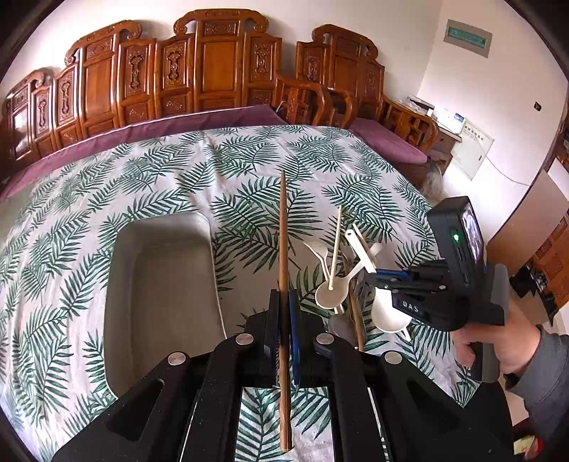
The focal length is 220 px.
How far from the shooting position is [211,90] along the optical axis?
0.924 metres

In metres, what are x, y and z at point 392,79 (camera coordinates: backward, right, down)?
(-1.225, 0.863, -1.298)

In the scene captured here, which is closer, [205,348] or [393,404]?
[393,404]

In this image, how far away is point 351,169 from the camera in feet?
1.609

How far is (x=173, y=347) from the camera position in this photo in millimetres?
193

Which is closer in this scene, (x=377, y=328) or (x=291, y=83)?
(x=377, y=328)

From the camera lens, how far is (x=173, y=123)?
0.827 metres

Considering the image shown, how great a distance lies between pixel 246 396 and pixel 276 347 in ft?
0.498

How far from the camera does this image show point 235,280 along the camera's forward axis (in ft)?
0.855

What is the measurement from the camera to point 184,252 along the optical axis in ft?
0.883

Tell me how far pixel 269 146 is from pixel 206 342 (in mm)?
456

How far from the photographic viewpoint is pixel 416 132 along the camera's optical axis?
1.080 metres

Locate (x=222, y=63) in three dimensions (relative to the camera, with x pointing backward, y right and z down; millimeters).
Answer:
(-848, -332, -956)

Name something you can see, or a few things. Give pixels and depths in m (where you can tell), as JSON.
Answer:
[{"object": "brown wooden chopstick", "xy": [283, 230]}, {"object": "empty grey tray", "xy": [160, 301], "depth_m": 0.223}]

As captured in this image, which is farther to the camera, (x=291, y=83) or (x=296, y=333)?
(x=291, y=83)

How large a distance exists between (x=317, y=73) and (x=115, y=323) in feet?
4.850

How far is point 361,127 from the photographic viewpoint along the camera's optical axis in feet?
3.424

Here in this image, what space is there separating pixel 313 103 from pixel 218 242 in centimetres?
79.0
